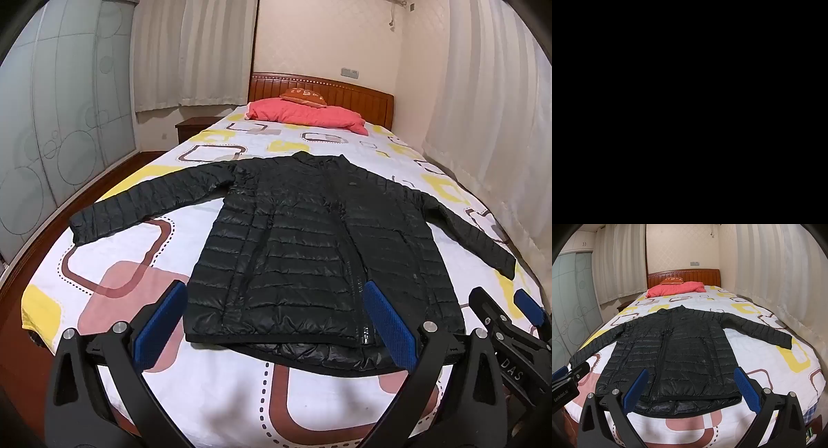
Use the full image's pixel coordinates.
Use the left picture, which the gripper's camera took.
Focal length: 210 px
Tell me how far into the scene the surface at <133, 257> sits, measured from the camera. Reply in plain English.
=> That's 33cm.
Tell me how far into the scene the orange cushion located at <303, 95> sits, measured from the camera. Reply in plain English.
=> That's 143cm.
Tell me how far into the scene the headboard located at <345, 93> sits, measured from the camera. Reply in plain English.
=> That's 166cm.
Tell me how far into the scene the pink quilt located at <307, 113> sits, measured from the camera. Reply in plain English.
=> That's 140cm.
Tell me how far into the scene the bed located at <213, 396> sits, measured from the camera. Reply in plain English.
=> That's 18cm.
